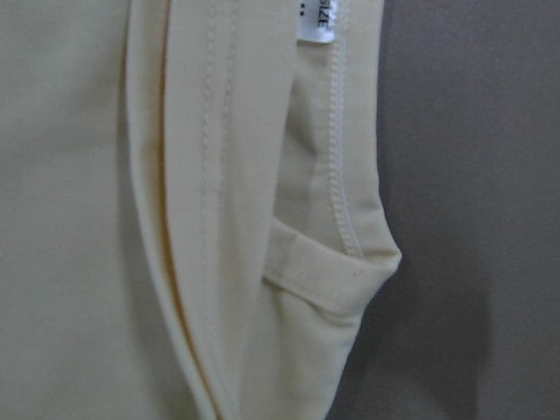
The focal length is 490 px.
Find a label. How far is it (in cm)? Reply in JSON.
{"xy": [317, 8], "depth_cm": 15.9}
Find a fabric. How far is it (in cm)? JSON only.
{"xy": [160, 89], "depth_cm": 14.7}
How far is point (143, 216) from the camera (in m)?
0.144
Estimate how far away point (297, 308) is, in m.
0.153
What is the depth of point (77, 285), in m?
0.144
